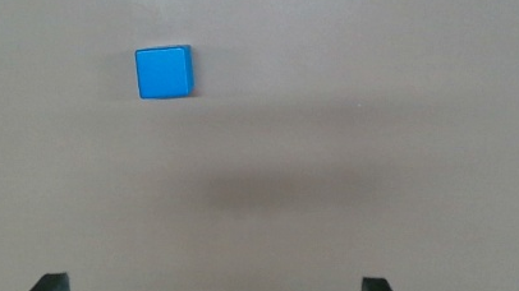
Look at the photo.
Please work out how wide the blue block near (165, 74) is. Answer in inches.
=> 2.2
